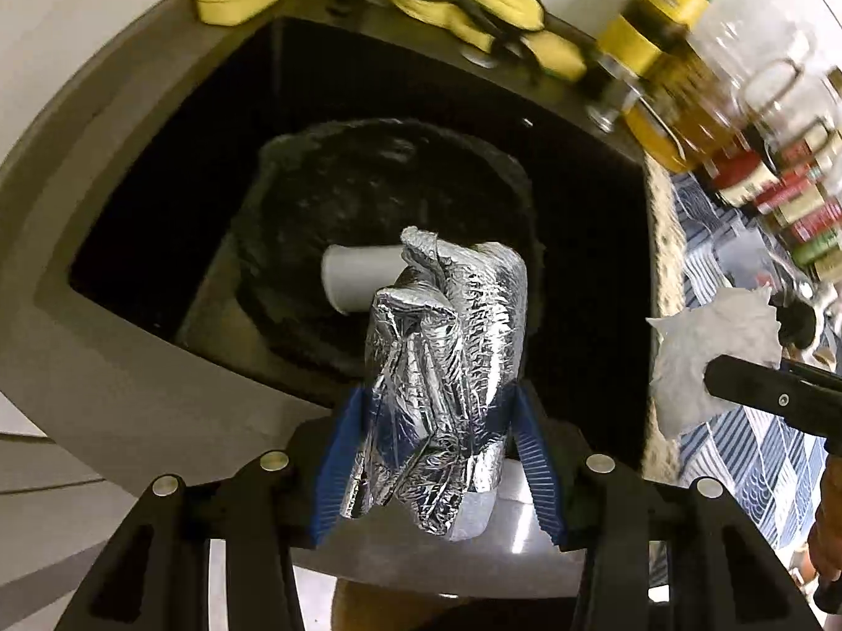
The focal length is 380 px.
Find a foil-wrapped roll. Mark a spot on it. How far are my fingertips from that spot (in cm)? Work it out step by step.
Where the fingertips would meet: pixel (440, 394), depth ~ 13.1 cm
Foil-wrapped roll: pixel (446, 332), depth ~ 10.5 cm
Forward = object depth - fingertip depth = 10.5 - 13.1 = -2.6 cm
Right of the fingertips ~ 0.2 cm
Down from the fingertips ~ -2.4 cm
Total distance = sqrt(forward**2 + right**2 + down**2) = sqrt((-2.6)**2 + 0.2**2 + (-2.4)**2) = 3.5 cm
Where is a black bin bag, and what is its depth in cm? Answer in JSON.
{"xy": [351, 184], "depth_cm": 38.1}
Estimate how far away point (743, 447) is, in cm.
26.8
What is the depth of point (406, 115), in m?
0.363
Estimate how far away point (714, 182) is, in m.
0.366
